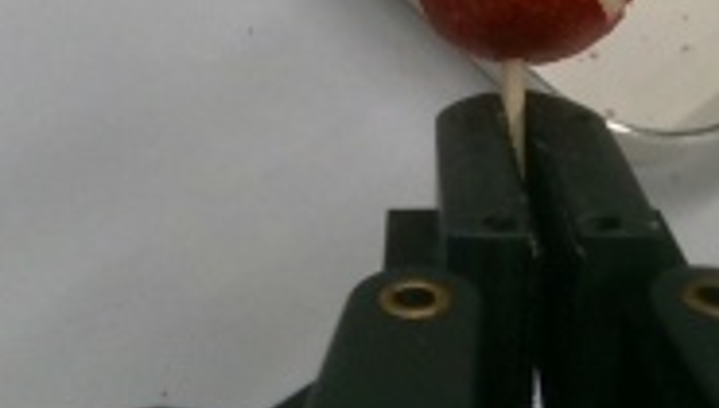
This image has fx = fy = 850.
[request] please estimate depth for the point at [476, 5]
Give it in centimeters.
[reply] 8.1cm
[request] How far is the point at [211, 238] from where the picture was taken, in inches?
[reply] 6.5in
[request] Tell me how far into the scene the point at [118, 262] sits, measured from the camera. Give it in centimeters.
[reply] 16.2cm
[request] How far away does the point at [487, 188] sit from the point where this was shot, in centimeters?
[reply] 8.3cm
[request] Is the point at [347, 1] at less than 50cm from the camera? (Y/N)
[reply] Y
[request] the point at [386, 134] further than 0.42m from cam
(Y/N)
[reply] N
